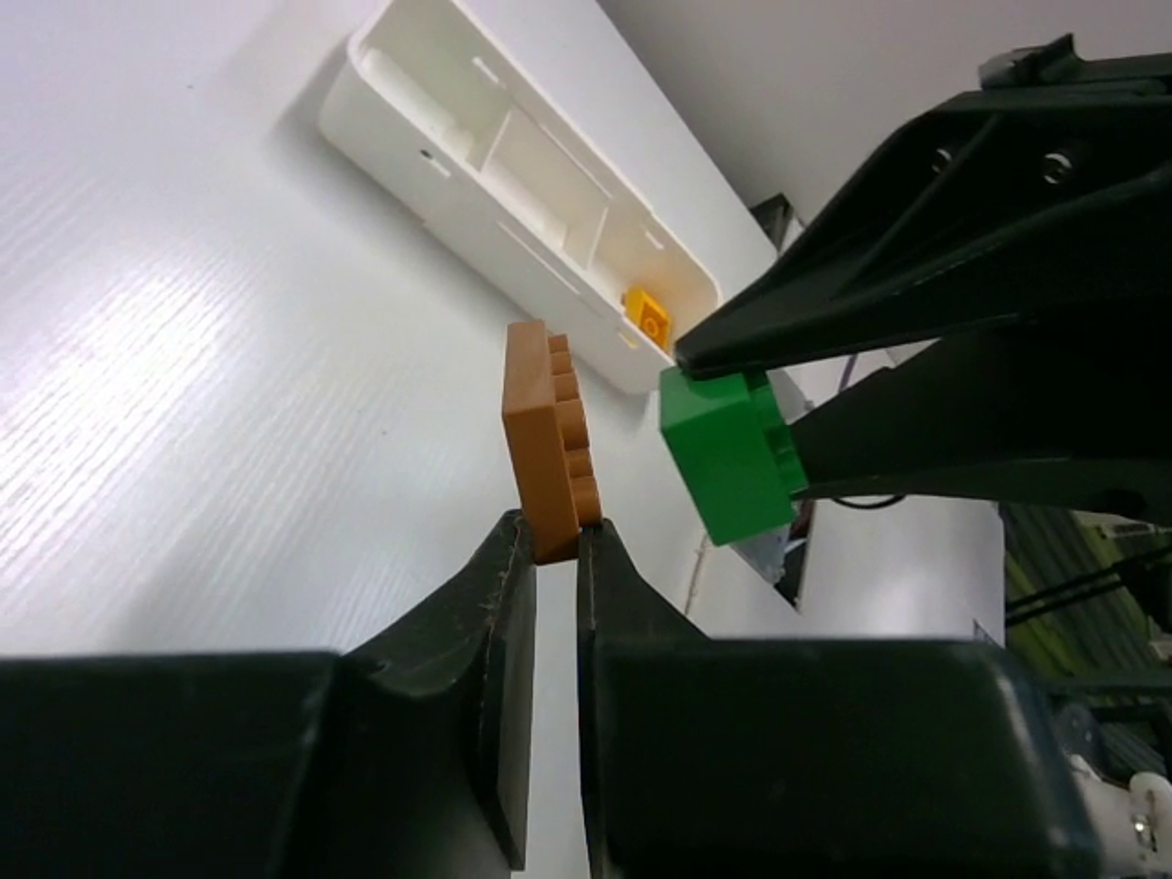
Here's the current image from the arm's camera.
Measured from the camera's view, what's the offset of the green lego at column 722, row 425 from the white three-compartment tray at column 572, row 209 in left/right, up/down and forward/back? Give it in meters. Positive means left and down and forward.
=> (-0.040, 0.153, -0.341)
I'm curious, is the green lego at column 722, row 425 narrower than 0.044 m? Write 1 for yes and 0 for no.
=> 1
